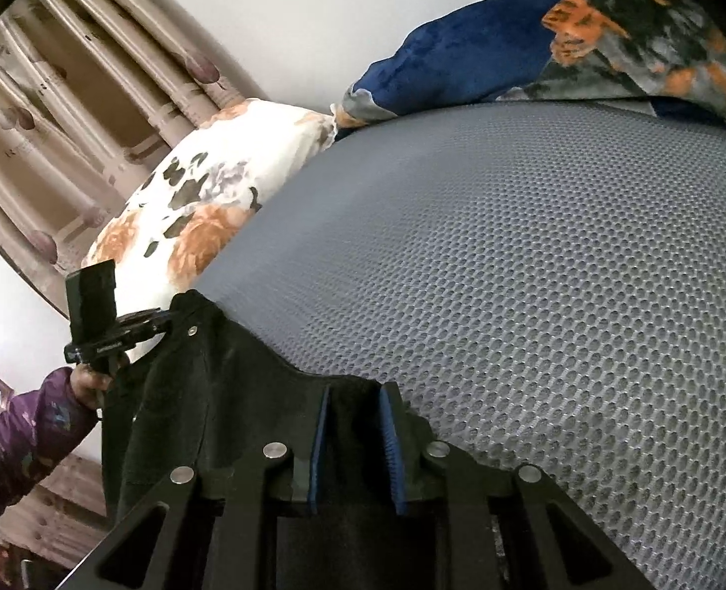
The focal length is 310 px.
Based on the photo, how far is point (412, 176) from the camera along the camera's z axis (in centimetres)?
24.6

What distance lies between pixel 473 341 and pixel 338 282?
109 millimetres

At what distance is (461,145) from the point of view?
238mm

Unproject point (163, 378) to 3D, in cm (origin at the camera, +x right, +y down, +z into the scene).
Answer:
(-16.2, 6.6, 20.5)

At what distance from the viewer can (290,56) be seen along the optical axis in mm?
523

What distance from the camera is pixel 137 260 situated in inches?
18.28

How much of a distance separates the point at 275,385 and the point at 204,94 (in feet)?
2.995

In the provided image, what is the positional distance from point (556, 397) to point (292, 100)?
85.3 centimetres

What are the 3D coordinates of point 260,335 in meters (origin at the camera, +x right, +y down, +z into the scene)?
(-0.078, 0.030, 0.223)

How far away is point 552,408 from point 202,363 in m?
0.219

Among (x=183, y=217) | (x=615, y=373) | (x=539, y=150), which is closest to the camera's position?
(x=615, y=373)

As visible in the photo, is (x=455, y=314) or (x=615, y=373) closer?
(x=615, y=373)

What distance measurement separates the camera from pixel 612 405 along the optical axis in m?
0.075

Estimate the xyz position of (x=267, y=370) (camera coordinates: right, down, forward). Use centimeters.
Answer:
(-5.6, 4.4, 17.2)

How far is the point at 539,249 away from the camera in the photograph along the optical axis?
0.433ft

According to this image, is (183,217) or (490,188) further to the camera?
(183,217)

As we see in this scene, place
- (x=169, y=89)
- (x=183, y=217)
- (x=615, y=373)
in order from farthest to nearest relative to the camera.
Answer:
(x=169, y=89)
(x=183, y=217)
(x=615, y=373)

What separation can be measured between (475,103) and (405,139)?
0.094 meters

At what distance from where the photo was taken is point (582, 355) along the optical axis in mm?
93

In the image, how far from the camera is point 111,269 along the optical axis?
294 millimetres

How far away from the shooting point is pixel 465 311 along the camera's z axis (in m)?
0.138

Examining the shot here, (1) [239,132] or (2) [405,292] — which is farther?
(1) [239,132]
